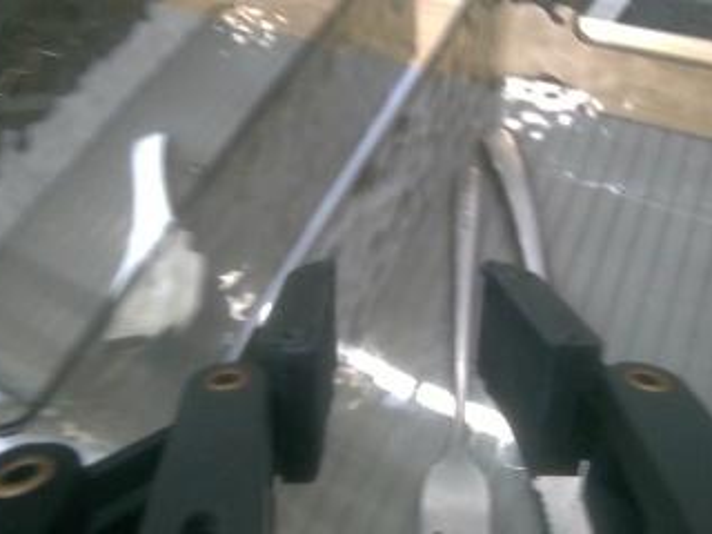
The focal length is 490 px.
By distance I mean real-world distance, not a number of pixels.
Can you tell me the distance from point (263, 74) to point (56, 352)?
0.187 meters

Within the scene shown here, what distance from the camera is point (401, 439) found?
0.602ft

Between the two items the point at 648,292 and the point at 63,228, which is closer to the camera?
the point at 648,292

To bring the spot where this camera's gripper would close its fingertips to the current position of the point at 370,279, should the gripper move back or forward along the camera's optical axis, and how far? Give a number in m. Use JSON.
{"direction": "forward", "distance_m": 0.087}

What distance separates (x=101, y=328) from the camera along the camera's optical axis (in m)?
0.138

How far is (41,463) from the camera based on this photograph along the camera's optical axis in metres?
0.055

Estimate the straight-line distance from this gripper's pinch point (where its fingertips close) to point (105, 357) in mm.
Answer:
93

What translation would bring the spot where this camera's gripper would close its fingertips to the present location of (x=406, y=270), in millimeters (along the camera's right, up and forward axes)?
(11, 5, 104)

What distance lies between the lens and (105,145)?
278 millimetres

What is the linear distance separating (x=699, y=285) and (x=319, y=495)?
174mm

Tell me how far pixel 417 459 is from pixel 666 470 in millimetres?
139

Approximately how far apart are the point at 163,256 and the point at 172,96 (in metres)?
0.179

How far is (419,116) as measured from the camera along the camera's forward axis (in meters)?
0.183

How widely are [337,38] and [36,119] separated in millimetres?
209

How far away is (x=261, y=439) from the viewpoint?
5.4 centimetres

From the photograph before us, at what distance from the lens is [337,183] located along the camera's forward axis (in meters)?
0.242

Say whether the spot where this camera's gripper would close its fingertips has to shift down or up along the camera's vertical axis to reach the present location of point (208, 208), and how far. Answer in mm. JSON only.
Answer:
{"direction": "up", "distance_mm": 26}

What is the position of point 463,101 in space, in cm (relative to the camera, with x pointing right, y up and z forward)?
(4.9, 7.6, 22.0)

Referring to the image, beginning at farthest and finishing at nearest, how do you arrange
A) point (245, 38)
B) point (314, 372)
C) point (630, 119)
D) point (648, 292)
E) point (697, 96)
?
point (245, 38) > point (630, 119) > point (697, 96) > point (648, 292) > point (314, 372)

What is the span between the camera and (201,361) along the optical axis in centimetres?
19.0

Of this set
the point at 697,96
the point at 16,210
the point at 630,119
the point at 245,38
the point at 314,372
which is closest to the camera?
the point at 314,372

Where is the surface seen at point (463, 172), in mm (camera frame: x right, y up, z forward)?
(53, 46, 234)

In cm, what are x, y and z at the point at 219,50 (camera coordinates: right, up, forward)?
(-8.6, 13.6, 30.5)

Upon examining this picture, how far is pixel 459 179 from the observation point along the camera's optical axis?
0.233 m

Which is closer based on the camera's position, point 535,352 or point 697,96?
point 535,352

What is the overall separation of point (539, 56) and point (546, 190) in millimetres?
74

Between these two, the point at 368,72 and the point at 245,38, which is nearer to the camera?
the point at 368,72
